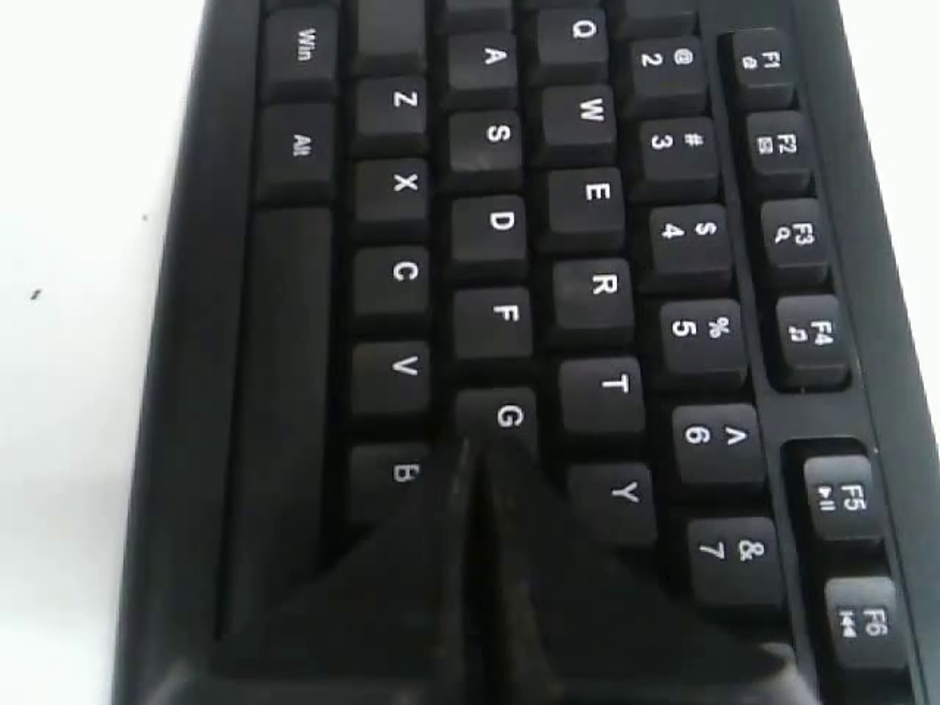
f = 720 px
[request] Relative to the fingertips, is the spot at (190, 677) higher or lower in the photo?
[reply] Lower.
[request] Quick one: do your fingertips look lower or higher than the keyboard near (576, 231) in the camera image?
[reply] Lower.
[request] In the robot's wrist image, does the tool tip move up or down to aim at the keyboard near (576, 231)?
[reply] Up.
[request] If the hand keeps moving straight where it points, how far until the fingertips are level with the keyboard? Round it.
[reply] 0.04 m.
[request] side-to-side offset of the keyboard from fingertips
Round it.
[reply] 0.02 m to the right.
